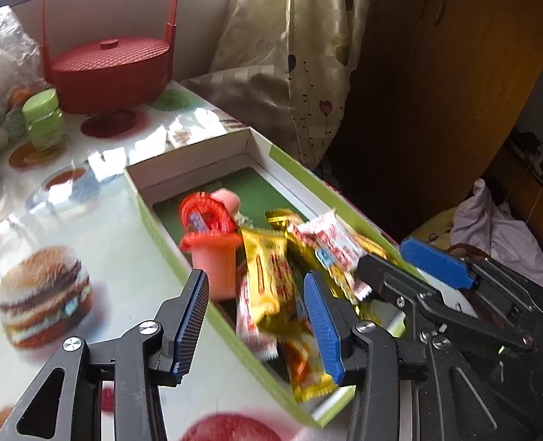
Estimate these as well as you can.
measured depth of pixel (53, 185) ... 21 centimetres
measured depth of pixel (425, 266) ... 16 centimetres
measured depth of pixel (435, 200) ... 84 centimetres
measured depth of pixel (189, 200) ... 19 centimetres
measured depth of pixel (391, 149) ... 85 centimetres
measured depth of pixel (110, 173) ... 24 centimetres
